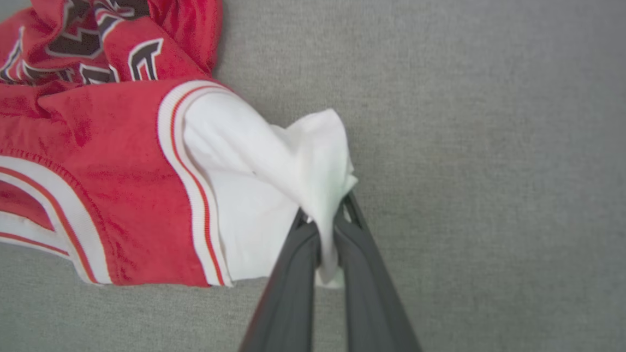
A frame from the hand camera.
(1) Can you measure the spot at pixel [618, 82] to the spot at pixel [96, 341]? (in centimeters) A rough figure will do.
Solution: Straight-line distance, the spot at pixel [618, 82] to the spot at pixel [96, 341]: 40 centimeters.
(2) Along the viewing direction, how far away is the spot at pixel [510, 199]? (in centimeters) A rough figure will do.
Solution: From the viewpoint of this photo, the spot at pixel [510, 199] is 15 centimeters away.
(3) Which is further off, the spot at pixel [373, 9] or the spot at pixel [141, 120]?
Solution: Comparing how far the spot at pixel [373, 9] and the spot at pixel [141, 120] are from the camera, the farther is the spot at pixel [373, 9].
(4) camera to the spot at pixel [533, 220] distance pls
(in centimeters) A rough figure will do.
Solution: The spot at pixel [533, 220] lies at roughly 15 centimeters from the camera.
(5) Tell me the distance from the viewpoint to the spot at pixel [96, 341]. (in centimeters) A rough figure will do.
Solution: The range from the camera to the spot at pixel [96, 341] is 18 centimeters.
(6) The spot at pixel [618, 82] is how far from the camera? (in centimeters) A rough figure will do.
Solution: Along the camera's viewing axis, the spot at pixel [618, 82] is 16 centimeters out.
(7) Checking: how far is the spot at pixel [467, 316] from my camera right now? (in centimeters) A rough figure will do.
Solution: The spot at pixel [467, 316] appears at a camera distance of 15 centimeters.
